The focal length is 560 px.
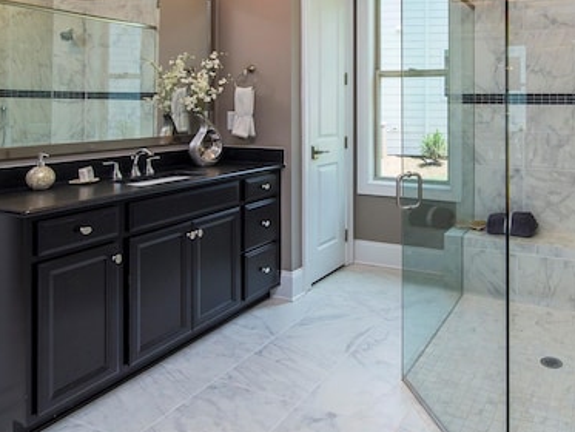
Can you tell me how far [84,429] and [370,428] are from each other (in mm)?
1102

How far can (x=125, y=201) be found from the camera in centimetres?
249

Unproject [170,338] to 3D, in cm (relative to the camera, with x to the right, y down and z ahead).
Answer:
(-55, 58, 279)

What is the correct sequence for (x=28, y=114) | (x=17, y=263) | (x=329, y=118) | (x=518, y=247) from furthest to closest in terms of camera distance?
1. (x=329, y=118)
2. (x=518, y=247)
3. (x=28, y=114)
4. (x=17, y=263)

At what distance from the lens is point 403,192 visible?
2.89 meters

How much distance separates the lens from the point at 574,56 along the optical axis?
333 centimetres

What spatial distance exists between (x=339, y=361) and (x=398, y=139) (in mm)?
1913

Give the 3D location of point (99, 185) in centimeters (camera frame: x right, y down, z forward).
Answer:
(-88, -15, 272)

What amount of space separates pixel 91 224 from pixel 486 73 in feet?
7.37

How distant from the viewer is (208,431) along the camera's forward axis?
2.24 metres

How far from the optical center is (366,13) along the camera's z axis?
4.19 m

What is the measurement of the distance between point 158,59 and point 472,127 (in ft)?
6.17

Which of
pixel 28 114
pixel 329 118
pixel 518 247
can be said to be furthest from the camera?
pixel 329 118

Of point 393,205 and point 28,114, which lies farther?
point 393,205

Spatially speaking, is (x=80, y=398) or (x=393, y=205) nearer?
(x=80, y=398)

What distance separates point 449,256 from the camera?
9.97 ft

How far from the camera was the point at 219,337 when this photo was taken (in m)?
3.13

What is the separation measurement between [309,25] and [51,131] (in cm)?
176

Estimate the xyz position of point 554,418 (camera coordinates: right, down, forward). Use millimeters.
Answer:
(1012, 766, 2087)

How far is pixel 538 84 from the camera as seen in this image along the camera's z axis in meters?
3.47

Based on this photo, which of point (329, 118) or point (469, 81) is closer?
point (469, 81)

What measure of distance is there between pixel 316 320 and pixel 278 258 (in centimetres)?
51

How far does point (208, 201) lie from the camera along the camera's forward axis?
2.99 m
